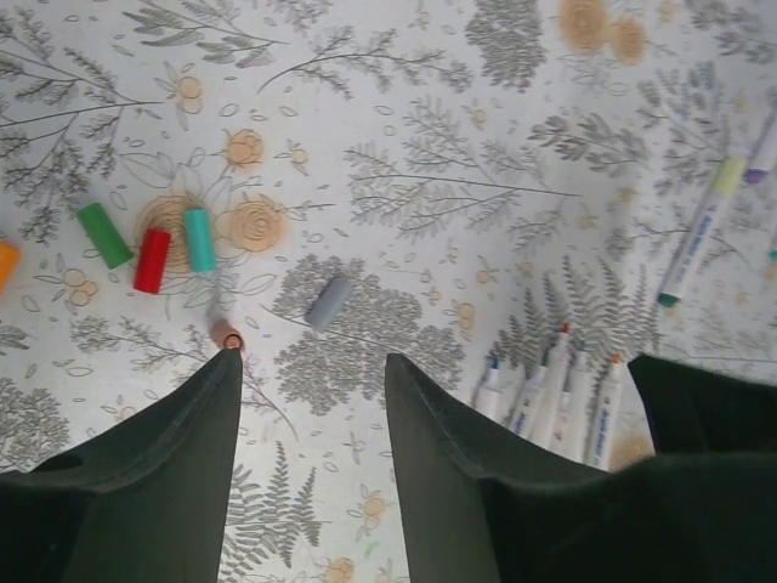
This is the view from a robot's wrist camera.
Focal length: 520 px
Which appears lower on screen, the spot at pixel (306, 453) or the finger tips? the spot at pixel (306, 453)
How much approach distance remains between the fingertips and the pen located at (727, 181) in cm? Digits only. 23.8
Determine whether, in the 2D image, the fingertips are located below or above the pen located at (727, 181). below
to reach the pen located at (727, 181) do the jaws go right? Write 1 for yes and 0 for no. 1
